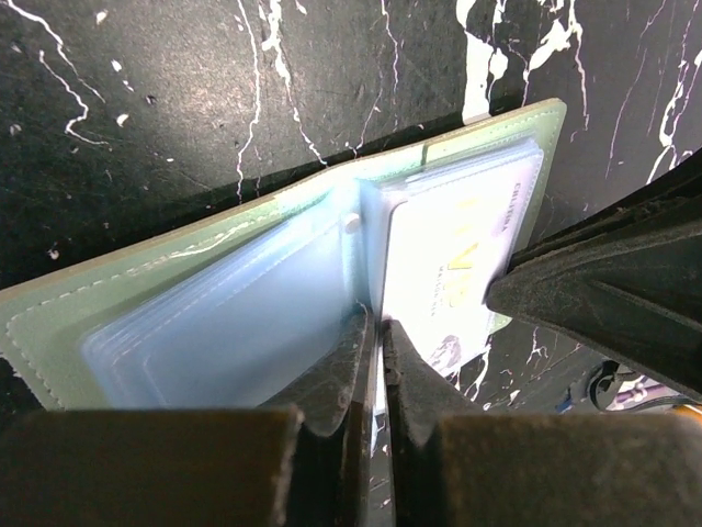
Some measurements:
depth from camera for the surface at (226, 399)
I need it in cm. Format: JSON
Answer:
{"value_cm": 12.8}
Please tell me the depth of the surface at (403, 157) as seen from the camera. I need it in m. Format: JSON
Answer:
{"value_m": 0.129}
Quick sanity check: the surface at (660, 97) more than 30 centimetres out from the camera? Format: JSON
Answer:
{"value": false}
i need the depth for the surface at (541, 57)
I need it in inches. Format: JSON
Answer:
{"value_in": 5.6}
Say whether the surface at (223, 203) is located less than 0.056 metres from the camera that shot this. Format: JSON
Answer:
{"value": false}
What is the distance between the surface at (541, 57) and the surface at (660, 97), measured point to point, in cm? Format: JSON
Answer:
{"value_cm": 9.5}
